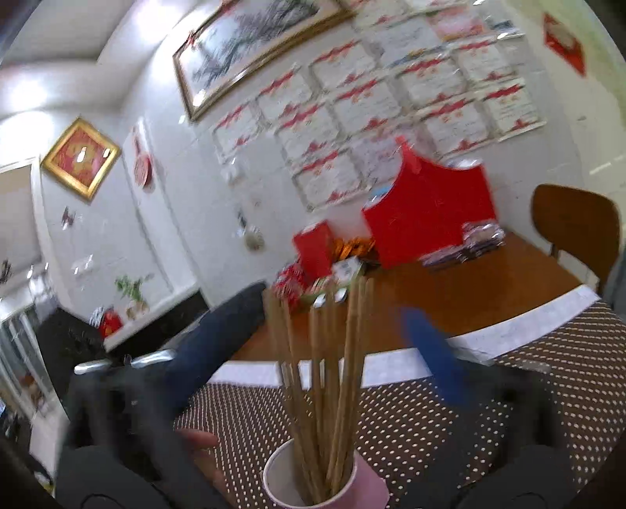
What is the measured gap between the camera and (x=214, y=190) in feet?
3.71

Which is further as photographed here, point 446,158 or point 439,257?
point 446,158

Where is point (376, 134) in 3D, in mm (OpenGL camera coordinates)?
(230, 393, -809)

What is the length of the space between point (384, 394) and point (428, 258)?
0.46 meters

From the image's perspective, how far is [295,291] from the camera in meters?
0.75

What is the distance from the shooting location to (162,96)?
108.8cm

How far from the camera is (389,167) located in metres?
0.83

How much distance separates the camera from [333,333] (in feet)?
0.58

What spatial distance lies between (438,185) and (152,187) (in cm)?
155.7

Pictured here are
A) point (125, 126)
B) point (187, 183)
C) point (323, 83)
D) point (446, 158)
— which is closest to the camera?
point (446, 158)

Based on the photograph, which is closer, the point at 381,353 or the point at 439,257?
the point at 381,353

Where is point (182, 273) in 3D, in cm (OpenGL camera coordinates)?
(-84.6, -20.6, -138.2)

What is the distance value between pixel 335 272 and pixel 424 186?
0.43 metres

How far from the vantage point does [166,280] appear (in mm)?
1439

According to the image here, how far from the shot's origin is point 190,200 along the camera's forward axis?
121.3 cm

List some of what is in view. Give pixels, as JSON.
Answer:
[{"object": "pink cup", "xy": [367, 488]}]

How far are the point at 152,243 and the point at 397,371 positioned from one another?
5.509ft

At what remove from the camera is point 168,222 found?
130.6cm
